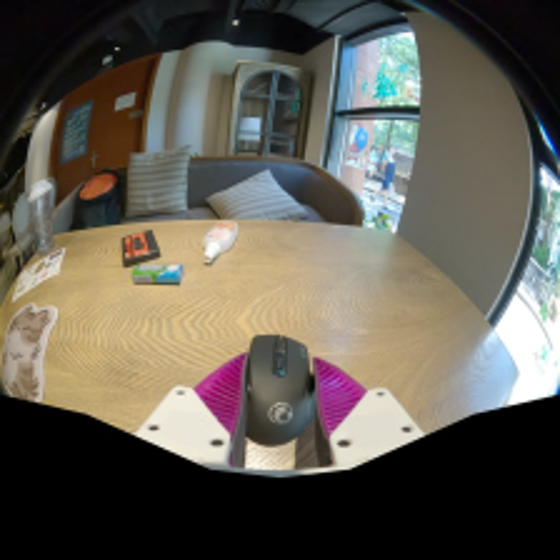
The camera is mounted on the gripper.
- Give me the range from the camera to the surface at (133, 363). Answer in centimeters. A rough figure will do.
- 19 centimeters.
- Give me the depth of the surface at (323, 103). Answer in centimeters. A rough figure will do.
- 157 centimeters.
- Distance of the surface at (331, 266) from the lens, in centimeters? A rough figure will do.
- 41 centimeters.
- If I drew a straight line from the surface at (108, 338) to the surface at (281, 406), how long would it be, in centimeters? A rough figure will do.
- 23 centimeters.
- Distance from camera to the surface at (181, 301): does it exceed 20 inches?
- No.
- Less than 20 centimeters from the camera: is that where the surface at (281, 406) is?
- Yes.
